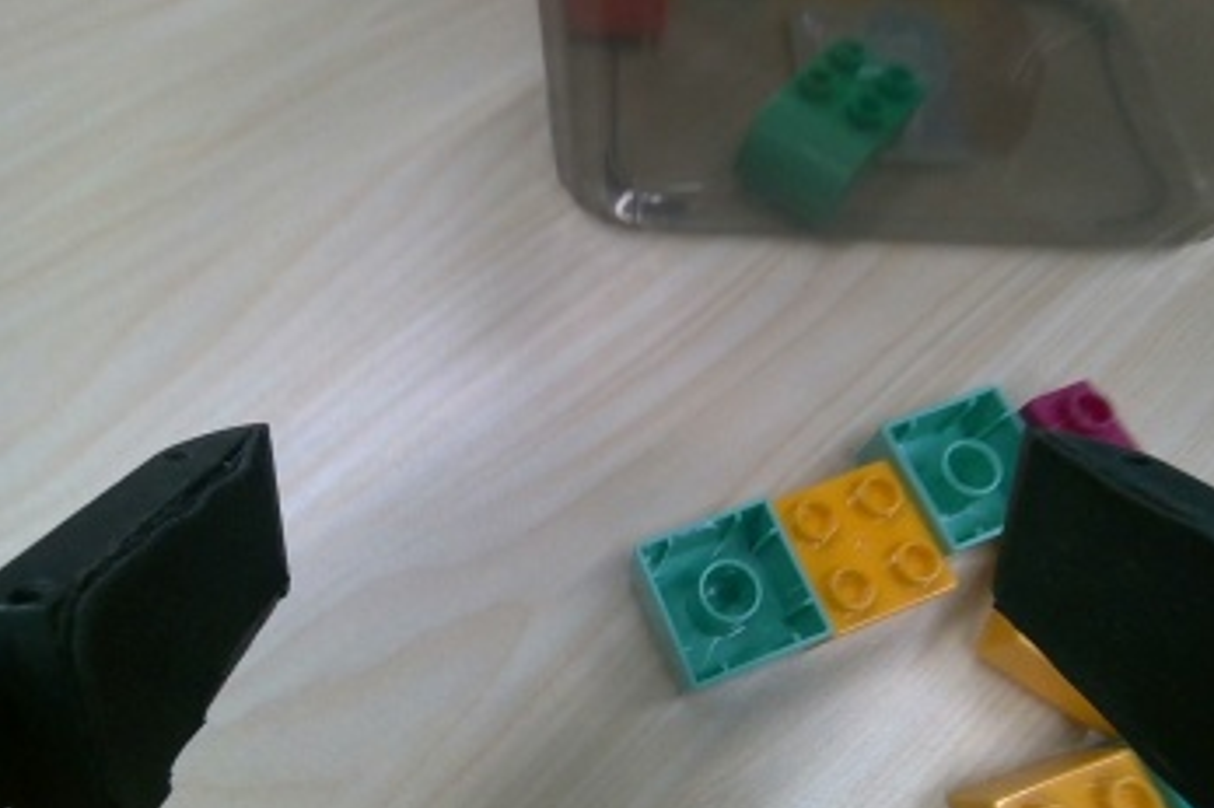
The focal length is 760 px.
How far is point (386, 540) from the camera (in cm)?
18.5
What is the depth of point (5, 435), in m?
0.20
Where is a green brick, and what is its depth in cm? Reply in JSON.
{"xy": [834, 127], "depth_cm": 21.2}
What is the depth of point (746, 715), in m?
0.17
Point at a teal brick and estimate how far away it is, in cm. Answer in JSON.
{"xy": [722, 592], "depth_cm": 16.2}
